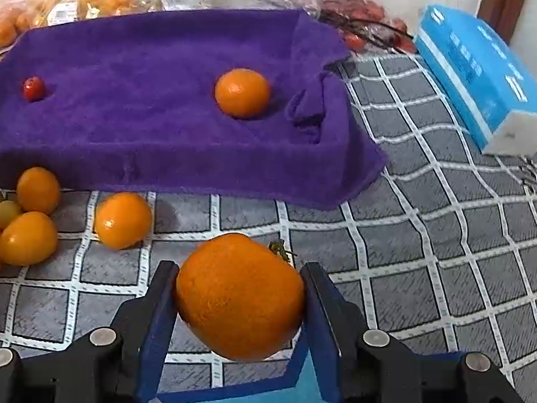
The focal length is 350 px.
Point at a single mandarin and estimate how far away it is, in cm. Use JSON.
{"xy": [243, 93], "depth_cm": 25.3}
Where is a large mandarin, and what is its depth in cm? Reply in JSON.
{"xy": [240, 296], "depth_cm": 9.2}
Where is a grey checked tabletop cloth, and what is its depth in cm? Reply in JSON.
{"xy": [489, 251], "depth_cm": 18.6}
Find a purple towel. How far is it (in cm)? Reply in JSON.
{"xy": [148, 131], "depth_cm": 26.3}
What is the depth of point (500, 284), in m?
0.17
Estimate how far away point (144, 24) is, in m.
0.34
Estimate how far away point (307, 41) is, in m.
0.30
